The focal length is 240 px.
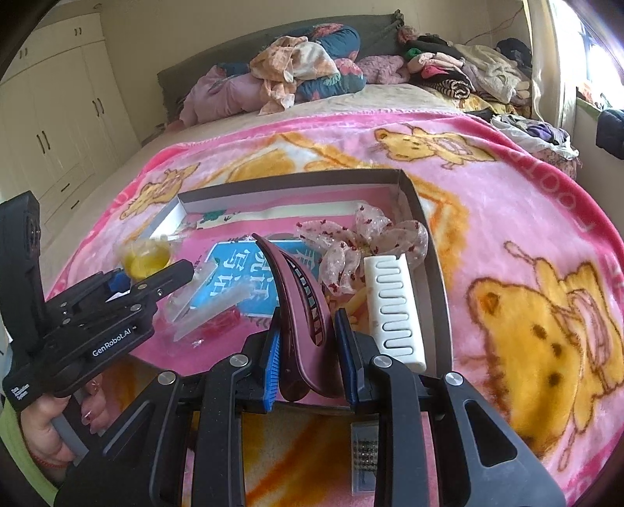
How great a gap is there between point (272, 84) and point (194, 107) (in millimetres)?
635

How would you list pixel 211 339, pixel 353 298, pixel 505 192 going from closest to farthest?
pixel 353 298 → pixel 211 339 → pixel 505 192

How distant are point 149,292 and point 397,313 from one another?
0.464 ft

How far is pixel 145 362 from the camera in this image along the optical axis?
4.60 inches

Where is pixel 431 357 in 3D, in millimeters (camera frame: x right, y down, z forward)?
(64, 53, 106)

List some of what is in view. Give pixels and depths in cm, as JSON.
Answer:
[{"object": "maroon hair clip", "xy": [300, 312], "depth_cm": 10.2}, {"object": "white comb", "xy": [394, 308], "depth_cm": 11.9}]

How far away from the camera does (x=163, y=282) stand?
0.444 ft

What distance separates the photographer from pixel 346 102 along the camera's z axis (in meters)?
0.756

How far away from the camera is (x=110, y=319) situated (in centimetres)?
8.8

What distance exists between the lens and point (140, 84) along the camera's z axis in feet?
5.084

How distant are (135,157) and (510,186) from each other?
1705mm

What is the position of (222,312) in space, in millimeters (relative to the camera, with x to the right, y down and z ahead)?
(-62, 40, 161)

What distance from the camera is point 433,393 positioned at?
0.063m

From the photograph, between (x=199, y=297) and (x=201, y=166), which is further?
(x=201, y=166)

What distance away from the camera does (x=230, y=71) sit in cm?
131.3

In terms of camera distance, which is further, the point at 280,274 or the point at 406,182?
the point at 406,182

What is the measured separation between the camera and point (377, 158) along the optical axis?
34.5cm

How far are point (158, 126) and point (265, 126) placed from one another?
230.2cm
